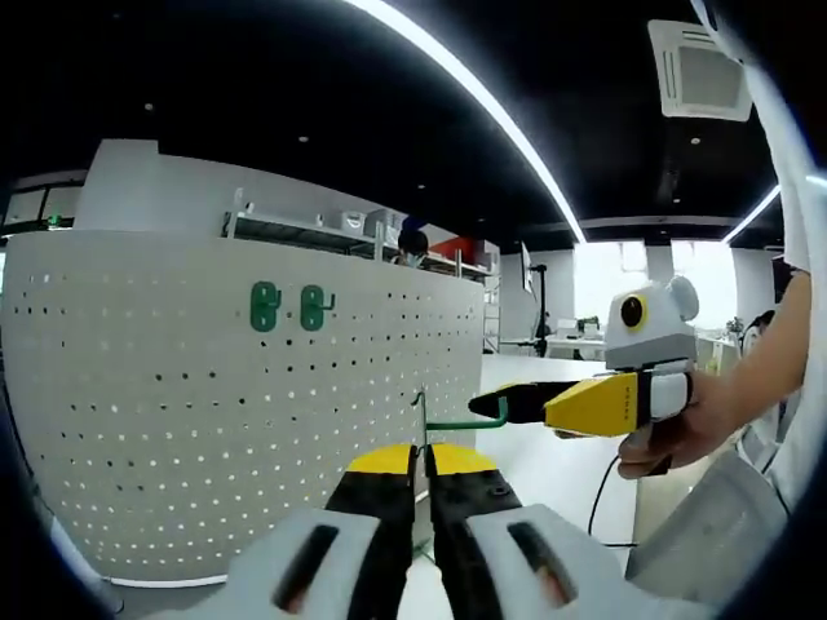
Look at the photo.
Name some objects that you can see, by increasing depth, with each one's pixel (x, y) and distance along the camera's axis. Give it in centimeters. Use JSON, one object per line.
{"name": "white desk", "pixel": [565, 475], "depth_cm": 41.2}
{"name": "metal shelf", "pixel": [240, 225], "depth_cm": 186.7}
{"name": "black monitor stand", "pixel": [540, 345], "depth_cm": 213.3}

